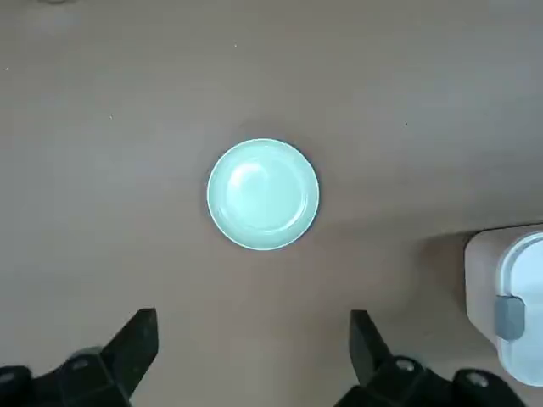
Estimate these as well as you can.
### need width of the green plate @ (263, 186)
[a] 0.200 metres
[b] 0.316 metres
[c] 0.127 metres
[a] 0.200 metres

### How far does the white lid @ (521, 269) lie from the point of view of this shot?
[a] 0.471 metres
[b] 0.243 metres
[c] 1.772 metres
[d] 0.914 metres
[a] 0.471 metres

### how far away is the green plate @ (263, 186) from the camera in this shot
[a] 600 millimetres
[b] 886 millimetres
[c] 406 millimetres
[a] 600 millimetres

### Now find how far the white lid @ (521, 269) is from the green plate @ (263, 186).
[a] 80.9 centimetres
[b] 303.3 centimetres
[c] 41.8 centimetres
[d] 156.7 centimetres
[c] 41.8 centimetres

